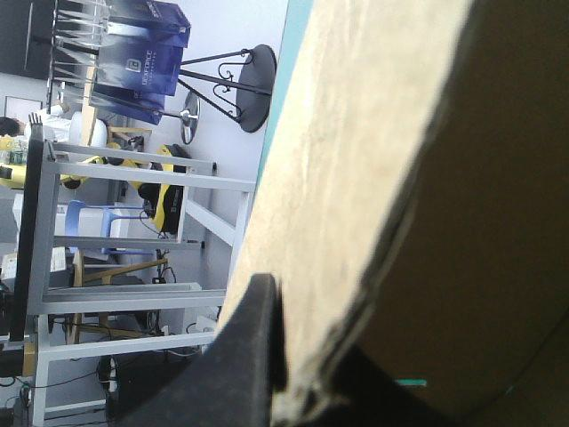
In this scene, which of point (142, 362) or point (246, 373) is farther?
point (142, 362)

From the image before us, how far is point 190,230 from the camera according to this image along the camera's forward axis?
3749 millimetres

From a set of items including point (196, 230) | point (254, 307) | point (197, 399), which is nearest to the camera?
point (197, 399)

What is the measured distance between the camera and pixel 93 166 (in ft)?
6.520

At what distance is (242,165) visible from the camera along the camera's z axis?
3.113m

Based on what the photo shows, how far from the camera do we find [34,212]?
5.966 ft

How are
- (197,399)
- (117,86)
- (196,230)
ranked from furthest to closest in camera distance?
1. (196,230)
2. (117,86)
3. (197,399)

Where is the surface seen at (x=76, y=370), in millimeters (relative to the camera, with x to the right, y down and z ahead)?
(-1177, 1031, 2561)

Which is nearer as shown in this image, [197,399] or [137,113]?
[197,399]

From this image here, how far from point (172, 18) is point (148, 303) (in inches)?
63.22

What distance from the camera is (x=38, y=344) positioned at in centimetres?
197.6

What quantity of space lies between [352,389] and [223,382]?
20 mm

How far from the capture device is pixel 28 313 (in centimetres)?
191.3

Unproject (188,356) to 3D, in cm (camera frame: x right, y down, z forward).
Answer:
(-51.8, 91.4, 245.5)

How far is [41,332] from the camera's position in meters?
2.061

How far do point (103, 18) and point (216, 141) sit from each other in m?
1.334

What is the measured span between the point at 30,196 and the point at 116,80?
1.006 metres

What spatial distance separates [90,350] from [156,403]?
2.273 metres

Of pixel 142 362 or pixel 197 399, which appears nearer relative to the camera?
pixel 197 399

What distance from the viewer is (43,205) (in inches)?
73.12

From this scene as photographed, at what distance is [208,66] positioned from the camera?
3.611 metres

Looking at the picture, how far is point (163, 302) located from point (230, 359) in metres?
2.374

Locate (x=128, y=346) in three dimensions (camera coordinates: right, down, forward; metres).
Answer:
(-0.741, 0.751, 2.150)
